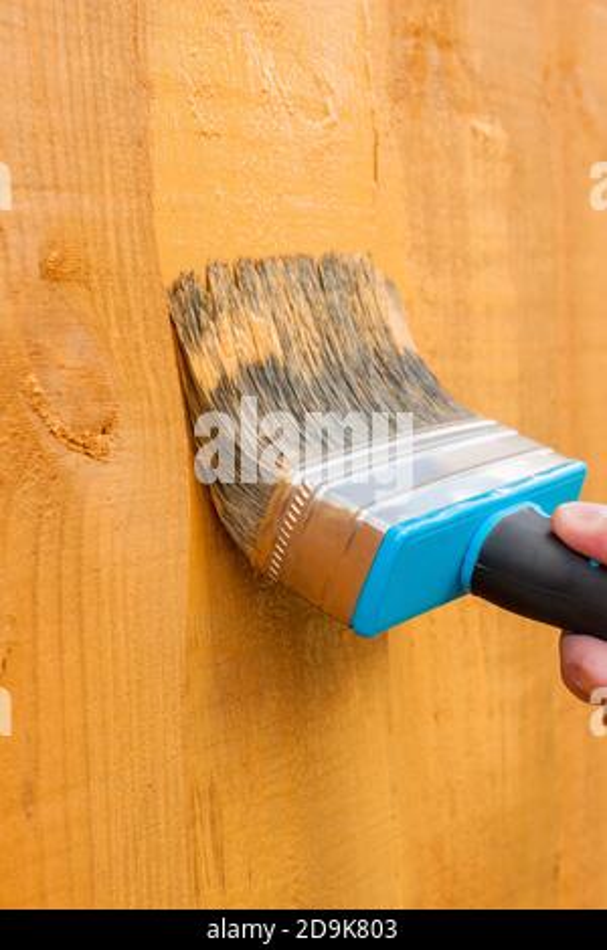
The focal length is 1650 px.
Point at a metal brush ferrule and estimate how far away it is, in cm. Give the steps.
Location: (361, 504)
Opposite edges: (259, 564), (531, 439)
Size in pixels = sqrt((531 - 259)**2 + (564 - 439)**2) = 299 px
Physical size ~ 9.3 cm
Distance = focal length * physical size / size in pixels = 1650 * 9.3 / 299 = 51.3 cm
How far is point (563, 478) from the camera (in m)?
0.549
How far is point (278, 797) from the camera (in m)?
0.571
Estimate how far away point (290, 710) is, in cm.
57.1
